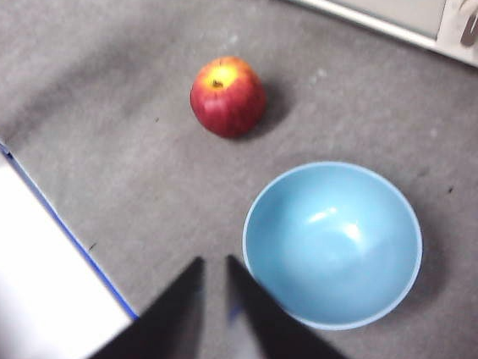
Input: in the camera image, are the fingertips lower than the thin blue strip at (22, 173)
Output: yes
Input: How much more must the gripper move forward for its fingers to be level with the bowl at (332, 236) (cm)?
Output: 17.6
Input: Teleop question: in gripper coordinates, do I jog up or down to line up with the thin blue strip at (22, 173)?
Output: down
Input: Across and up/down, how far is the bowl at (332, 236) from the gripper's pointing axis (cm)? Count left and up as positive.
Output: (-9.8, -9.1)
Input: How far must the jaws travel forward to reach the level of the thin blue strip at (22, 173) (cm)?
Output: 34.4
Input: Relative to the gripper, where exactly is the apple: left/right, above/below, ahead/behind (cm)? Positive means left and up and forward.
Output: (-1.2, 1.7, 25.1)
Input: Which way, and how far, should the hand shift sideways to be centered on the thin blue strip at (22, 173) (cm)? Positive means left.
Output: 23.9
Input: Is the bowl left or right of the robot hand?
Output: right
